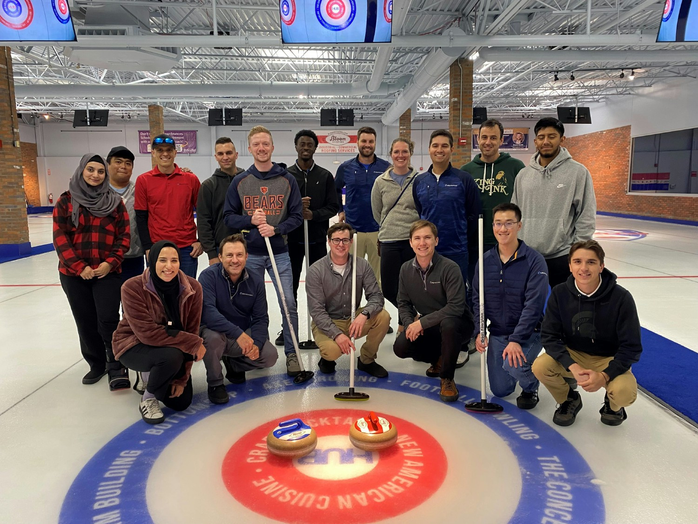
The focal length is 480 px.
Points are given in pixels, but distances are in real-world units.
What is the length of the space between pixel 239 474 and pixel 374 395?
3.84 ft

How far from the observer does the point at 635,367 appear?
11.9 feet

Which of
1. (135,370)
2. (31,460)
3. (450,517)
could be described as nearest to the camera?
(450,517)

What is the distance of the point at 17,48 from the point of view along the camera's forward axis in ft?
39.7

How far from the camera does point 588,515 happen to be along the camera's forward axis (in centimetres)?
204

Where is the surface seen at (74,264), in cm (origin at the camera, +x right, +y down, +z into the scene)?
(-185, 2, 324)

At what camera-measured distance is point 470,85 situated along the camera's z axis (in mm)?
12562

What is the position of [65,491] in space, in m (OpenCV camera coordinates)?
(-1.32, 1.07, 2.24)

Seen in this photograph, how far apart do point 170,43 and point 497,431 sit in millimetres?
9408

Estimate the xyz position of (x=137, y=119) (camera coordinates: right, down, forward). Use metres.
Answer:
(-11.24, -7.59, 25.59)

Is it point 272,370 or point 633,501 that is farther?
point 272,370

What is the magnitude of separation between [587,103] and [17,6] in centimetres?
2318

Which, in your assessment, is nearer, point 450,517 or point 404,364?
point 450,517

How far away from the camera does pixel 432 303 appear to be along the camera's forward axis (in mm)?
3445

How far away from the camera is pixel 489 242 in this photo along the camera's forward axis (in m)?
3.82

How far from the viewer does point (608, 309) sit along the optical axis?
271cm

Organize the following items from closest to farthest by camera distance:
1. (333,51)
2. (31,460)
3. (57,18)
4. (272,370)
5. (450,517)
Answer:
(450,517)
(31,460)
(272,370)
(57,18)
(333,51)

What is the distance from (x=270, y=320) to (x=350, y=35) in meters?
3.68

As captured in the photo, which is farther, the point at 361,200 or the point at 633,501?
the point at 361,200

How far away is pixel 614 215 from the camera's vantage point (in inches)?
798

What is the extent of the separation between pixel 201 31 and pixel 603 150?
57.2 ft

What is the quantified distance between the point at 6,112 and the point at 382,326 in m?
9.55

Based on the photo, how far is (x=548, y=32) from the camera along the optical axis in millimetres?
12477
